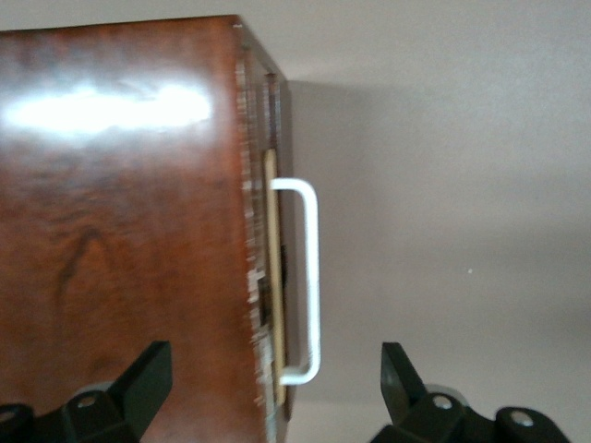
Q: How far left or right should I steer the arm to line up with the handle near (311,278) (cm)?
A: 2.0 cm to the right
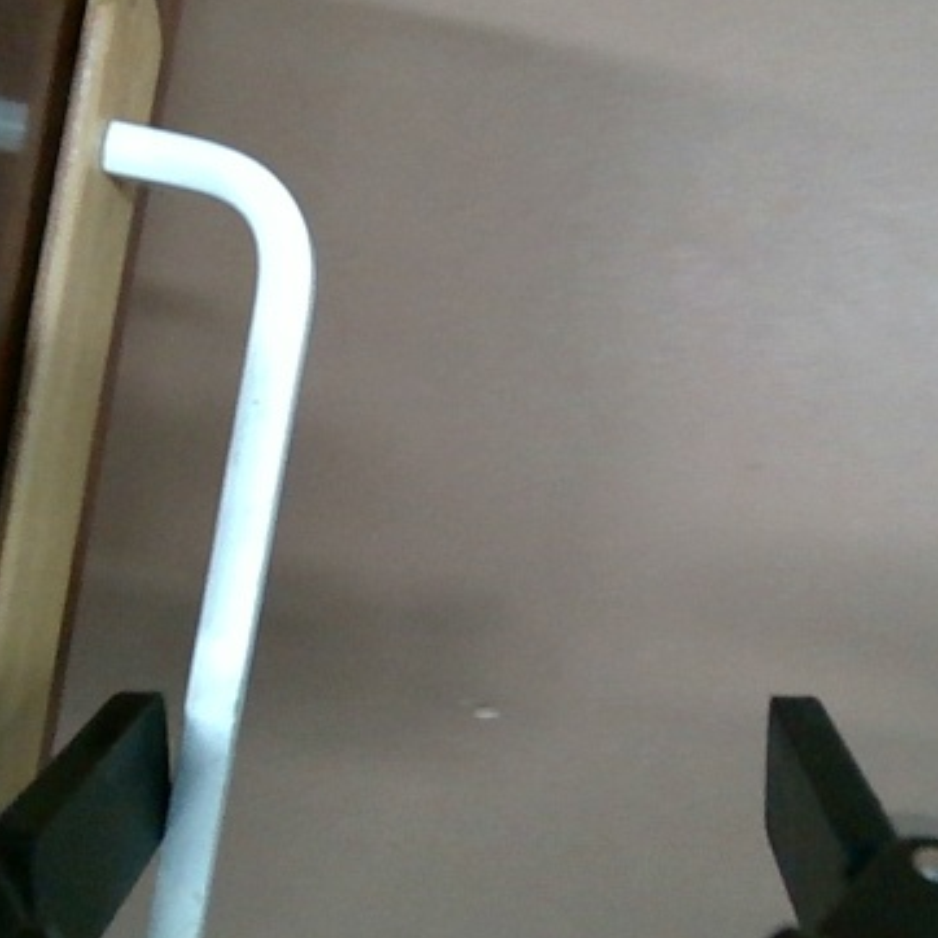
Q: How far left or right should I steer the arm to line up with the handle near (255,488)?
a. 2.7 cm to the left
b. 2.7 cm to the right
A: a. 2.7 cm to the left
